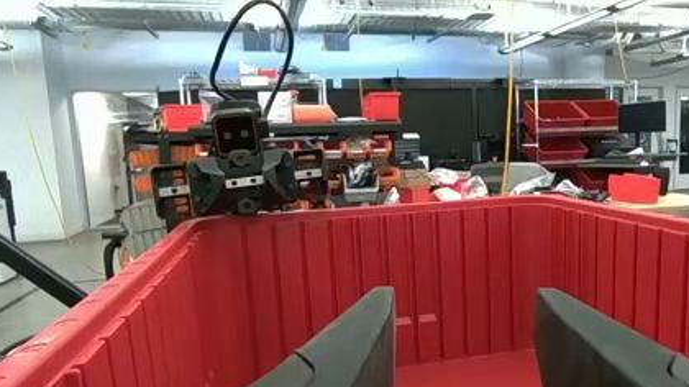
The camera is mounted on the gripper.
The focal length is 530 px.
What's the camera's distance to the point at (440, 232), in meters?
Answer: Somewhere near 0.615 m.
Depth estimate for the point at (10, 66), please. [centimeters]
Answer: 556.5 cm, roughly.
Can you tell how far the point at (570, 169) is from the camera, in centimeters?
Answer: Roughly 435.0 cm from the viewpoint.
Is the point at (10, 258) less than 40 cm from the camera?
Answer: no
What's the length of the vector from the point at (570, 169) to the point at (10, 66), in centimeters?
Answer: It's about 533.3 cm.
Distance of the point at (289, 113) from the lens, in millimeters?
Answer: About 2336 mm from the camera.
